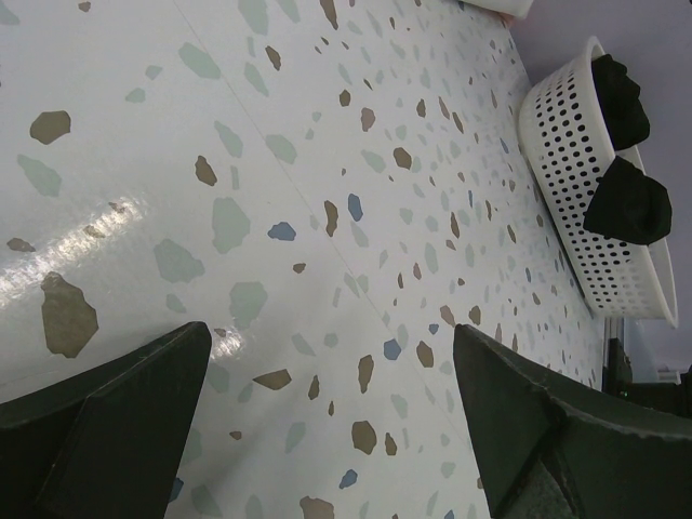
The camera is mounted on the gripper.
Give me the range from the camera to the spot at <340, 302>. 21.1 centimeters
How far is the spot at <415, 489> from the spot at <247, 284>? 14.5 centimeters
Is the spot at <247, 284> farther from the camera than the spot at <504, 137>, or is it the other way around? the spot at <504, 137>
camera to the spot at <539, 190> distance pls 50.0 centimeters
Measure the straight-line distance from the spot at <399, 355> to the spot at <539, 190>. 35.5 centimeters
